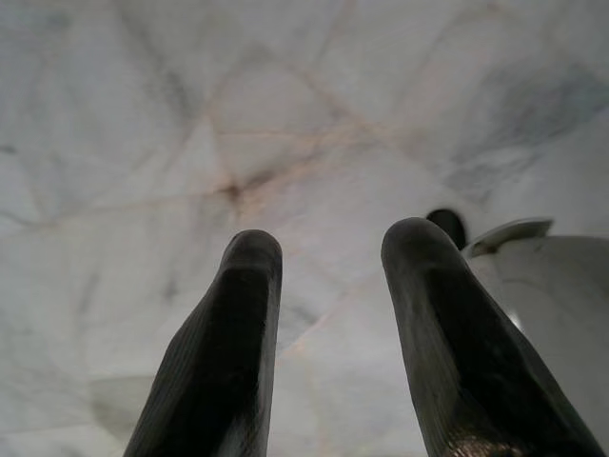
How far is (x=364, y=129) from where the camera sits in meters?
0.60

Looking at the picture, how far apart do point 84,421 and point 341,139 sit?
77.0cm

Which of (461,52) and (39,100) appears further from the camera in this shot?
(39,100)

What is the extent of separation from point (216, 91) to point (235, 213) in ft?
0.66

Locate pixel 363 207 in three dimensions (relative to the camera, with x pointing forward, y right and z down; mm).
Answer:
(605, 87, -33)

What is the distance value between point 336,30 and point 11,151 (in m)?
0.73

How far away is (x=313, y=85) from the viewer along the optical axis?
0.61m

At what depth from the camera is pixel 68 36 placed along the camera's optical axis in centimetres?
78.8

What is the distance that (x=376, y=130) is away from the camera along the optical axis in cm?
59.4

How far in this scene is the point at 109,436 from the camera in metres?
0.79

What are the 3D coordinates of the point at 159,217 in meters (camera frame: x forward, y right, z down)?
(0.683, -0.262, -0.019)

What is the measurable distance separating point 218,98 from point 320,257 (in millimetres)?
309

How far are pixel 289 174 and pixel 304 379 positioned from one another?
13.29 inches

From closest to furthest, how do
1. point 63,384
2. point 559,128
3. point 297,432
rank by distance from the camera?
1. point 559,128
2. point 297,432
3. point 63,384

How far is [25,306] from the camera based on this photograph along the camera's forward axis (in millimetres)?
811

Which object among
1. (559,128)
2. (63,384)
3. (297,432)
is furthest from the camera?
(63,384)

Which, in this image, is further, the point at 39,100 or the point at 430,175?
the point at 39,100

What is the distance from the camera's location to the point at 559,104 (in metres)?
0.55

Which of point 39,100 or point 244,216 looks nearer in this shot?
point 244,216

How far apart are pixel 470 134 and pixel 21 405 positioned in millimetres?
1025

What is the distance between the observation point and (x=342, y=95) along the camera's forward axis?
1.969ft

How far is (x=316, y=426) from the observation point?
64.4 cm

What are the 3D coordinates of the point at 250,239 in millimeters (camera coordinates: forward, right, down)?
(94, -14, 3)
